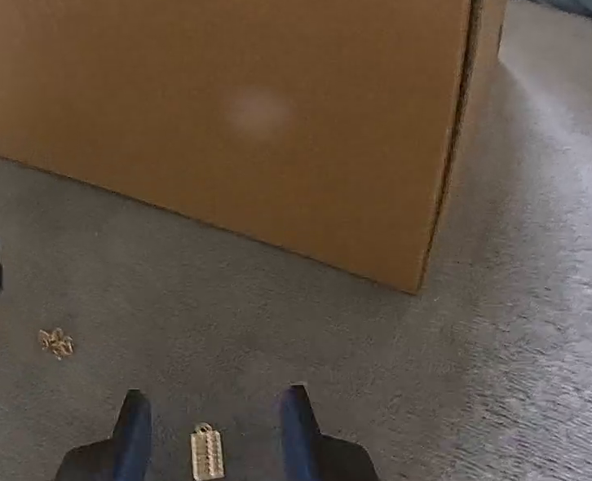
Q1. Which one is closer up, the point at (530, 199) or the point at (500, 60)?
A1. The point at (530, 199)

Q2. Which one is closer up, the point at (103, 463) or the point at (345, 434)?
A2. The point at (103, 463)

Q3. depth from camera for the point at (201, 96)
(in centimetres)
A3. Approx. 13.8 cm

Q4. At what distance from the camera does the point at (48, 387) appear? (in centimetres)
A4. Approx. 13.8 cm

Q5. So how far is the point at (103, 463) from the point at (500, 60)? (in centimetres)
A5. Approx. 29.5 cm

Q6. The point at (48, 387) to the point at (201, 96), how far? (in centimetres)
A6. Approx. 10.1 cm

